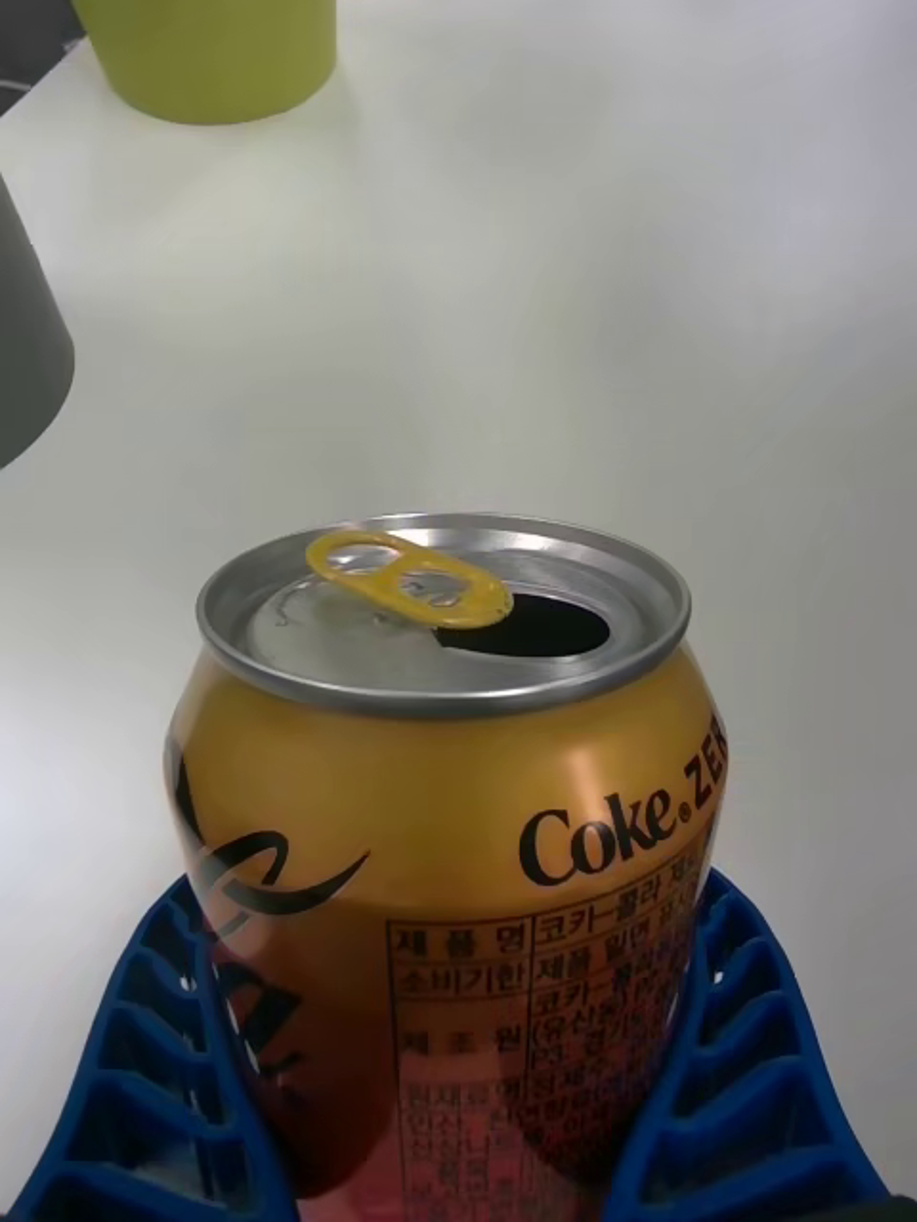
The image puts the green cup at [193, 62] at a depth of 17.8 inches.
